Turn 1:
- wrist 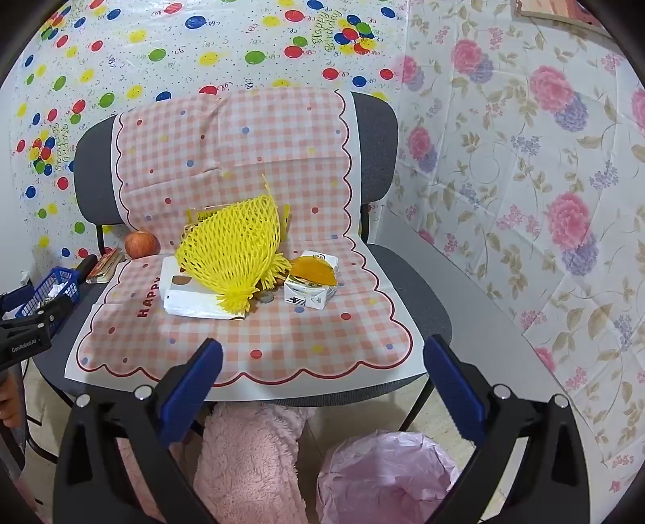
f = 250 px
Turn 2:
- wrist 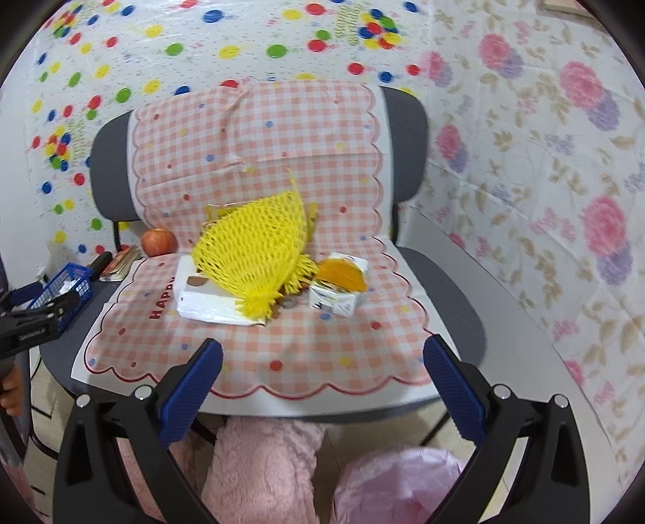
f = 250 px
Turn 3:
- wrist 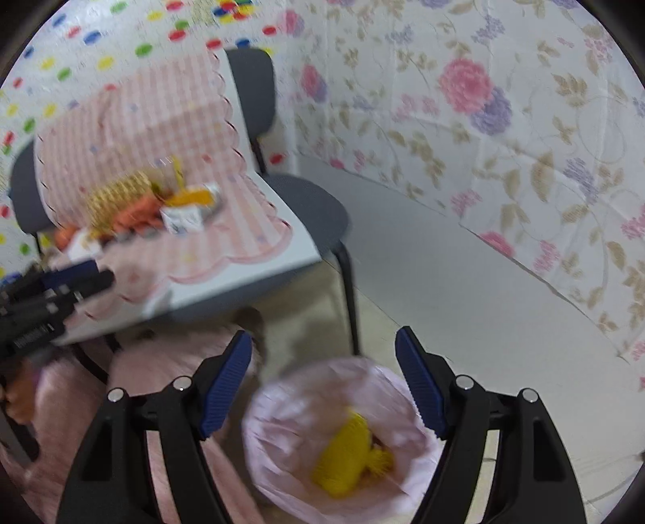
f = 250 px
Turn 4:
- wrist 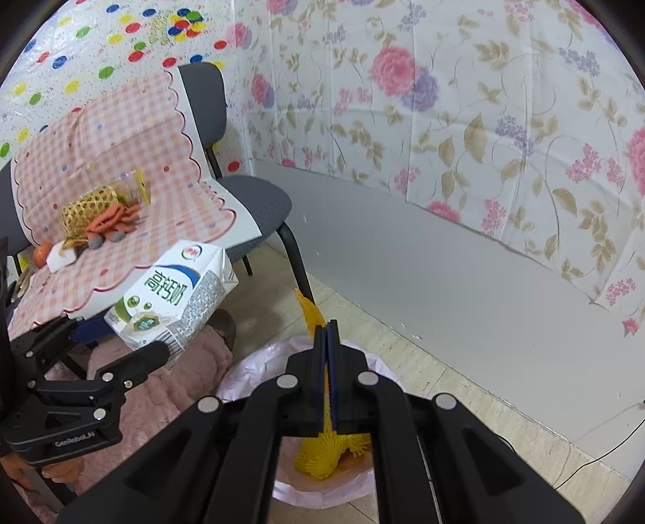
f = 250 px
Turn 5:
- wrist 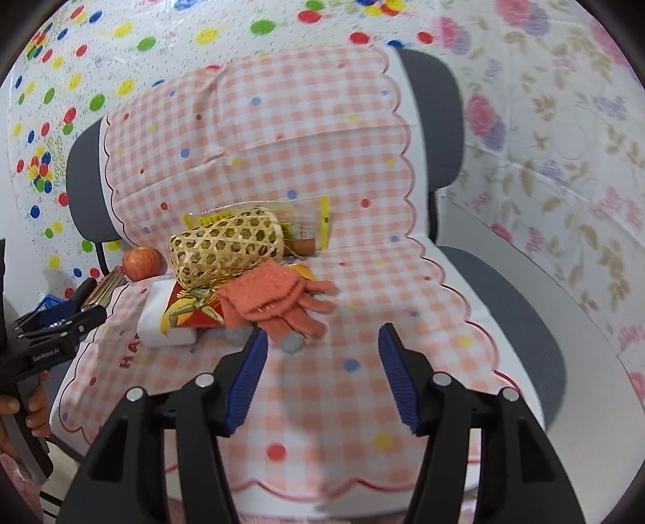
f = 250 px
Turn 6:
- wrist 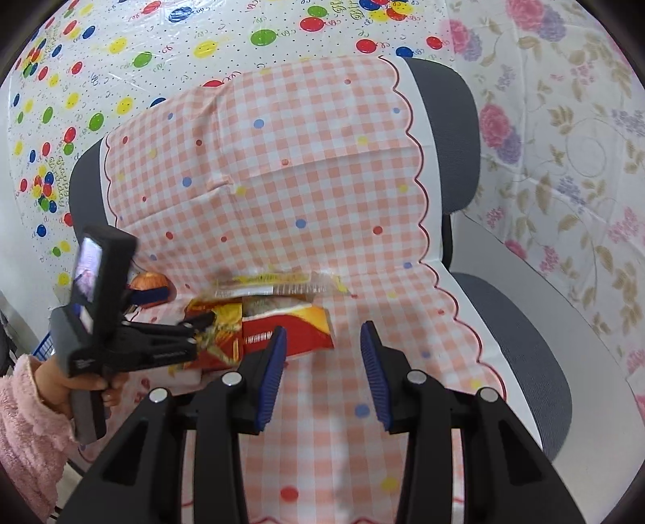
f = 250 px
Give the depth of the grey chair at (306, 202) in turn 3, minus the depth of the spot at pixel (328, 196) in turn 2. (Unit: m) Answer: -0.127 metres.
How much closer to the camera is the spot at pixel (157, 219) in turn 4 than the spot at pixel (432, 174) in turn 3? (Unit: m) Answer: 0.060 metres.
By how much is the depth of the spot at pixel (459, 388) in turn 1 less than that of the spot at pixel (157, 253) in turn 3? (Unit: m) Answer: 0.223 metres.
